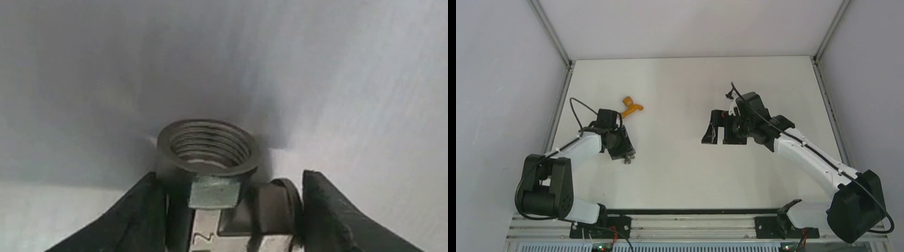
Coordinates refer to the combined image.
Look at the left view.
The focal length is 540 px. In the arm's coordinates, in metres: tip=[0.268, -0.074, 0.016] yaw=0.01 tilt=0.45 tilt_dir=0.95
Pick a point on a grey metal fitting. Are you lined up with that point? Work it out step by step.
Grey metal fitting: pixel (210, 225)
Where the gripper would land: (233, 184)
Offset right in the picture ≈ -0.011 m
Offset up in the picture ≈ 0.000 m
Picture right, in the arm's axes = (cos(yaw), sin(yaw)) = (cos(0.01), sin(0.01)) = (1.000, 0.010)
Picture up, in the arm's axes = (-sin(yaw), cos(yaw)) = (-0.010, 1.000)
Move = offset right × picture right + offset up × picture up = -0.011 × (1.000, 0.010) + 0.000 × (-0.010, 1.000) = (-0.011, 0.000) m
New position = tip + move = (0.268, -0.074) + (-0.011, 0.000) = (0.257, -0.074) m
Distance to move = √((-0.011)² + 0.000²) = 0.011 m
Lined up (within 0.02 m)? 0.011 < 0.02, so yes
